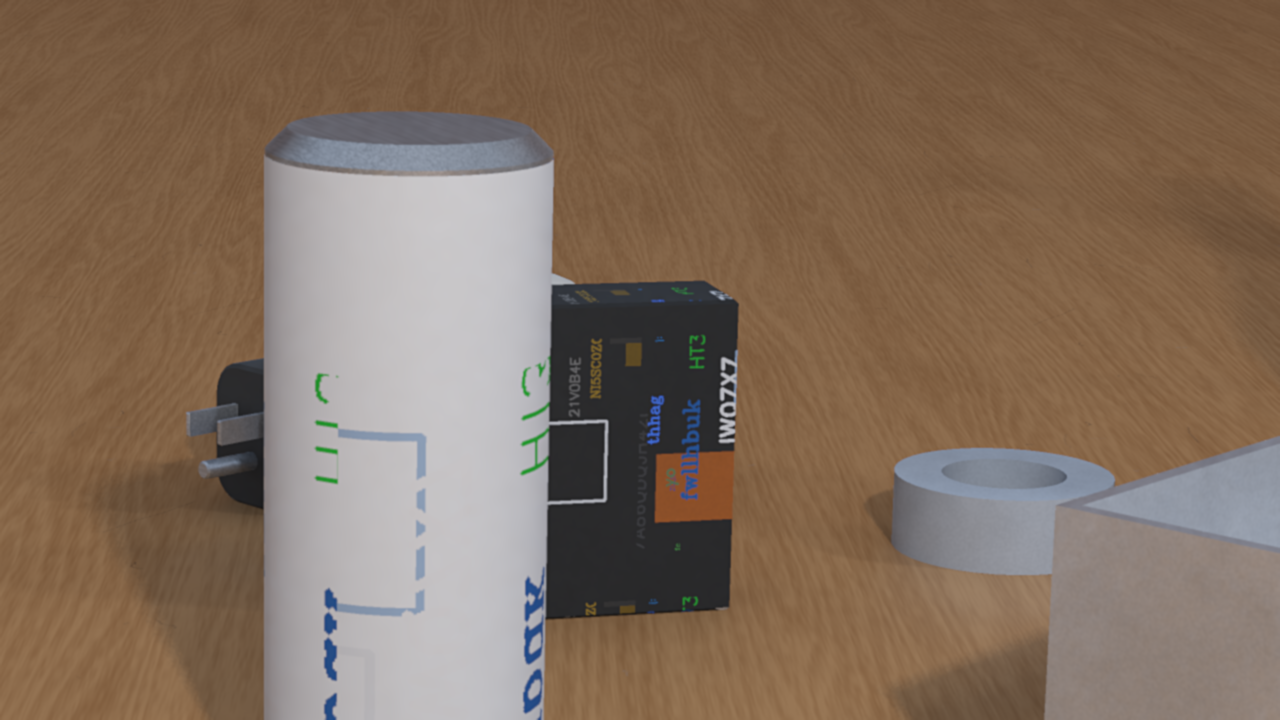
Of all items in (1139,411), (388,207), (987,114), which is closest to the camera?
(388,207)

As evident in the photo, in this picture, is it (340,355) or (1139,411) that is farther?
(1139,411)

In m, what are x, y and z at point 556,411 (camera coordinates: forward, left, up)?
(0.753, 0.019, -0.012)

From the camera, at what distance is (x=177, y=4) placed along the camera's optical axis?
2119 millimetres

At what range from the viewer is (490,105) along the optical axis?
65.52 inches

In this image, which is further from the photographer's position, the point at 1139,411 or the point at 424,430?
the point at 1139,411

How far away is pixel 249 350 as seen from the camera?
1056 mm

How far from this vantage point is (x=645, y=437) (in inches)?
29.93

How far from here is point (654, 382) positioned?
2.487 ft

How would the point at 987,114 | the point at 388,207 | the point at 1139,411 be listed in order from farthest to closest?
1. the point at 987,114
2. the point at 1139,411
3. the point at 388,207

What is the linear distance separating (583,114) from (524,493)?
1049 millimetres

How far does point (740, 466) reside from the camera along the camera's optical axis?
3.007 ft

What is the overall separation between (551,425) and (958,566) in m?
0.123

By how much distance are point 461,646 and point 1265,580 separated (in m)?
0.145

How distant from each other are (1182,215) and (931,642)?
2.134 feet

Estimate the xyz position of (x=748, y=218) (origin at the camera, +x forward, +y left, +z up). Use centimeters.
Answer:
(133.6, -4.4, 5.8)

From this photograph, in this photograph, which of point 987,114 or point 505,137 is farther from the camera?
point 987,114

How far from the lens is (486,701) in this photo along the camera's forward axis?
60.2cm

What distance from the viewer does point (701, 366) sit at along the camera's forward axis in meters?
0.760

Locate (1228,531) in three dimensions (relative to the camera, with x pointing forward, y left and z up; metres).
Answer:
(0.625, -0.112, -0.033)

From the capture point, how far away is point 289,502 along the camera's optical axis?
598 mm

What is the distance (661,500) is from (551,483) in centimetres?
2.7

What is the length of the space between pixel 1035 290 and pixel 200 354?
321mm
